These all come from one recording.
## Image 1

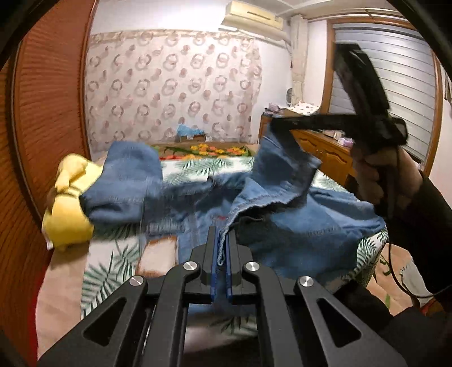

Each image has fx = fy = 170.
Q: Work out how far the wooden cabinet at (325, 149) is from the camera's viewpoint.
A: roughly 1.43 m
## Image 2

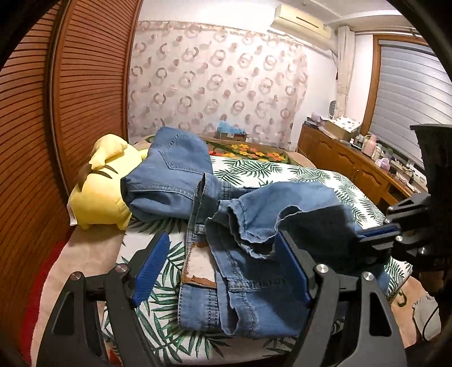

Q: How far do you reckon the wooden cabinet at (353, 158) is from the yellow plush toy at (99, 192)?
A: roughly 1.90 m
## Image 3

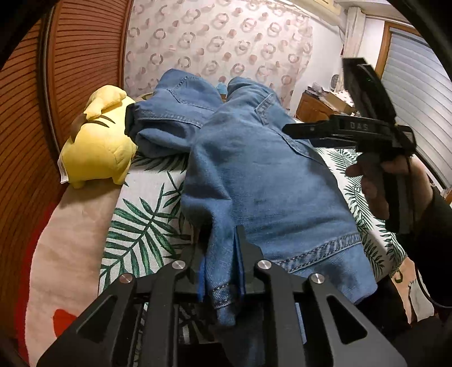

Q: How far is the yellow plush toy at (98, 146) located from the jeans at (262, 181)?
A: roughly 0.39 m
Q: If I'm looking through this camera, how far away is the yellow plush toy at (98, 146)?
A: roughly 0.33 m
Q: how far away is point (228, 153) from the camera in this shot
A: roughly 0.13 m
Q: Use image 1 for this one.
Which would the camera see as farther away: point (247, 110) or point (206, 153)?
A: point (247, 110)
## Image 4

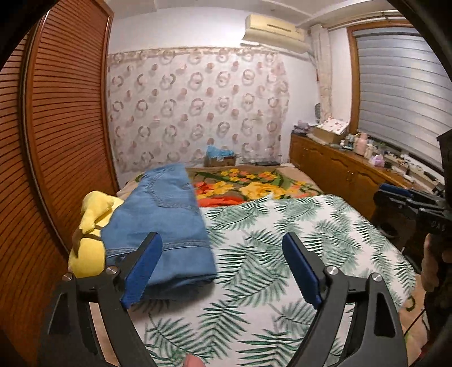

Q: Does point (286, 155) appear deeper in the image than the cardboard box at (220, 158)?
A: yes
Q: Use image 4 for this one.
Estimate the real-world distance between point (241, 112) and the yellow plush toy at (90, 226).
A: roughly 1.95 m
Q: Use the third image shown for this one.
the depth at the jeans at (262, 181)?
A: roughly 0.12 m
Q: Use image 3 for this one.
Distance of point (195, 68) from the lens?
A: roughly 1.56 m
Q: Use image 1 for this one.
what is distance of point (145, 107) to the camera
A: roughly 1.69 m
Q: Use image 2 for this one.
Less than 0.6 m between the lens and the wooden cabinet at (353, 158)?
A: no
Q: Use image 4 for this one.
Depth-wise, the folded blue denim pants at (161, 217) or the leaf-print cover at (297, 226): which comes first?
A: the folded blue denim pants
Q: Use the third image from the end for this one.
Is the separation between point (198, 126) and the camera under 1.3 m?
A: no
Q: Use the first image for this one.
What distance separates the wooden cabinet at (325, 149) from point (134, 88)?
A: roughly 2.10 m
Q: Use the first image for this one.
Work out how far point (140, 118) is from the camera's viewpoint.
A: roughly 1.72 m
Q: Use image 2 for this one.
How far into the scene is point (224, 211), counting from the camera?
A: roughly 0.19 m
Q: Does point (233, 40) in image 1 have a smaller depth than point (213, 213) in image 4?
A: no
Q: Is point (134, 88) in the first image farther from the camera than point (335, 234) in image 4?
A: yes
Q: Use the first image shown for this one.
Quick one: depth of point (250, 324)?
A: roughly 0.15 m
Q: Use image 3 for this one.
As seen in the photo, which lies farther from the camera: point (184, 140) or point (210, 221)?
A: point (184, 140)
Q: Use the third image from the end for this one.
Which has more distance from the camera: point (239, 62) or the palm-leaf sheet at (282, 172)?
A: point (239, 62)
